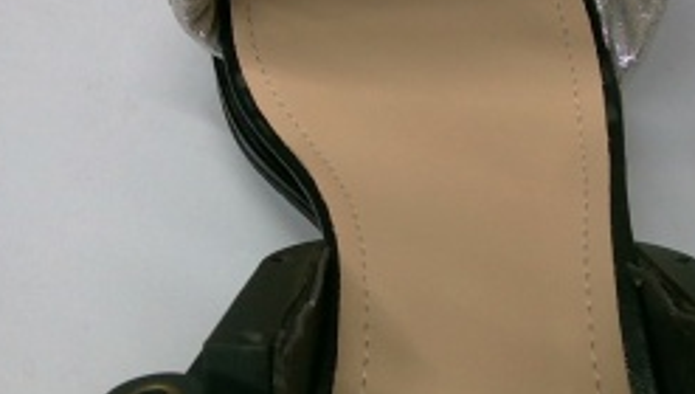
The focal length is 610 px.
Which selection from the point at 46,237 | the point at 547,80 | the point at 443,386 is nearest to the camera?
the point at 443,386

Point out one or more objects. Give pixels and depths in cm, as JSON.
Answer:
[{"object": "insole", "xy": [474, 218], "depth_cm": 9.2}]

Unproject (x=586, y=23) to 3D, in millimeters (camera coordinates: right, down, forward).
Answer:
(46, -33, 115)

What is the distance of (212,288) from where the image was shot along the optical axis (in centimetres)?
13.6

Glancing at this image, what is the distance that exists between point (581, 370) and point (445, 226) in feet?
0.09

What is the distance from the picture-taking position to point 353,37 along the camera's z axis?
12.2cm

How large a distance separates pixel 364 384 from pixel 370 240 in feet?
0.07

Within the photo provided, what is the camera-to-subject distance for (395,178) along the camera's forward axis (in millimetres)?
98

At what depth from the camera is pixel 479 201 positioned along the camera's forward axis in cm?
9.4

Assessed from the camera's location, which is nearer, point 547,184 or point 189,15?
point 547,184

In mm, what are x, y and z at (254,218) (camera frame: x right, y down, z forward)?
(-20, 5, 141)

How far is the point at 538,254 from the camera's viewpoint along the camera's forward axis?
0.289 feet

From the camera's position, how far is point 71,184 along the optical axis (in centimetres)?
15.3

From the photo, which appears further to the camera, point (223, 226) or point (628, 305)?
point (223, 226)

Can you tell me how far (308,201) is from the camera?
106 mm

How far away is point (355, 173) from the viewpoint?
99 millimetres
